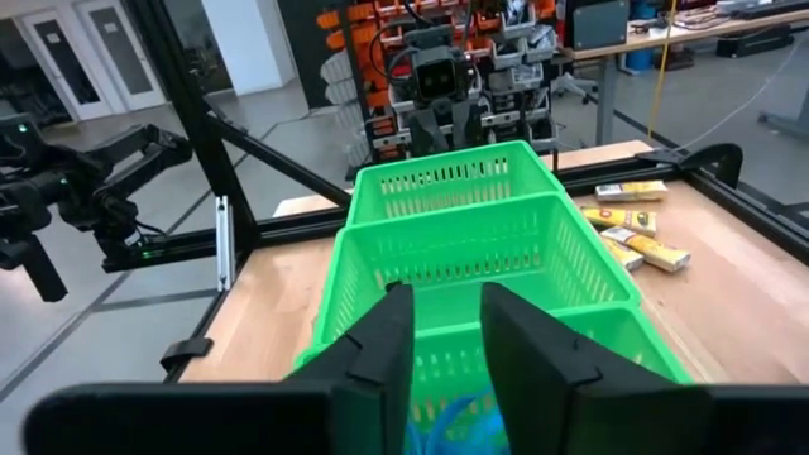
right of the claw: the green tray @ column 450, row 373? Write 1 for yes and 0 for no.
1
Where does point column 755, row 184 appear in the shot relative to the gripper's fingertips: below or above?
In the shot, point column 755, row 184 is above the gripper's fingertips.
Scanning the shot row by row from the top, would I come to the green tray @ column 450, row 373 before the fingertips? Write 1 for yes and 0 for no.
0.
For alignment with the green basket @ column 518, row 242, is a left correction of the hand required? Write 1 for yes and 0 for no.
0
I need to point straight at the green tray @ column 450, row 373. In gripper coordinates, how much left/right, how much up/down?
The alignment correction needed for the green tray @ column 450, row 373 in the gripper frame is 0.4 in to the right and 3.1 in down.
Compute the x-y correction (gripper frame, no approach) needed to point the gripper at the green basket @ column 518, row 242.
Move 2.7 in to the right and 2.1 in down.
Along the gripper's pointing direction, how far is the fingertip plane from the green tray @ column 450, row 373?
Estimated 2.5 in.
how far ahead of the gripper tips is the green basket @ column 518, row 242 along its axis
The green basket @ column 518, row 242 is 6.7 in ahead.
